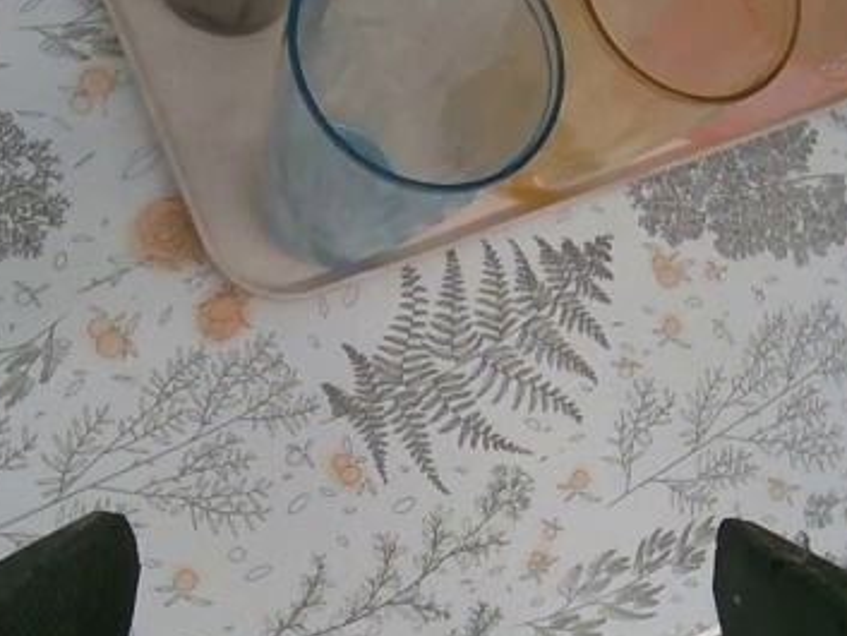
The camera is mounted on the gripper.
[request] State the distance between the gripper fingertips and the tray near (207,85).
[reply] 300 millimeters
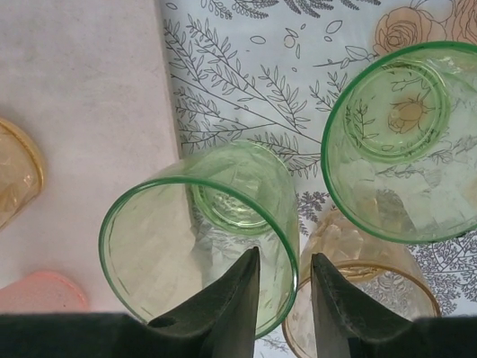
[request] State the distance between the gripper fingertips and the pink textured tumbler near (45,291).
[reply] 203 millimeters
